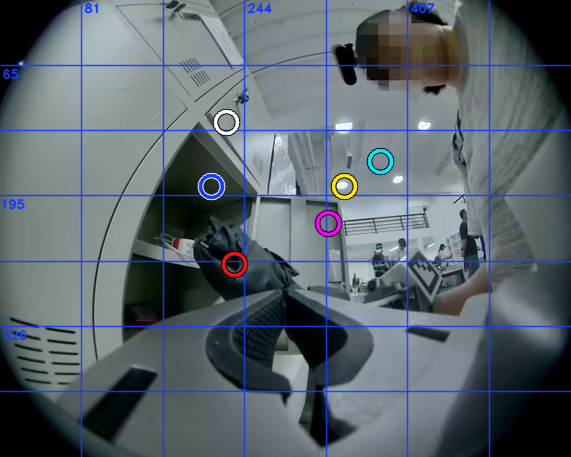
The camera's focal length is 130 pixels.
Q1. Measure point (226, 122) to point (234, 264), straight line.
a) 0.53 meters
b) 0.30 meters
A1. b)

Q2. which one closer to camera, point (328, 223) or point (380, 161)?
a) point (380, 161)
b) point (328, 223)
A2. b)

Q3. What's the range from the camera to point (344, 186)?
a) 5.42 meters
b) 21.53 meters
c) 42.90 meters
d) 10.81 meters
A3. a)

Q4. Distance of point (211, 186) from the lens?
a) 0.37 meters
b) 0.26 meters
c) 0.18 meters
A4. a)

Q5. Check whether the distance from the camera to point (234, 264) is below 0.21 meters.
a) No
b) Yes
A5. b)

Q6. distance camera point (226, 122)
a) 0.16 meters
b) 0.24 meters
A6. b)

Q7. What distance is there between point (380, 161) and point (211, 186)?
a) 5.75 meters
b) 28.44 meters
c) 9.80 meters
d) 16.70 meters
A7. a)

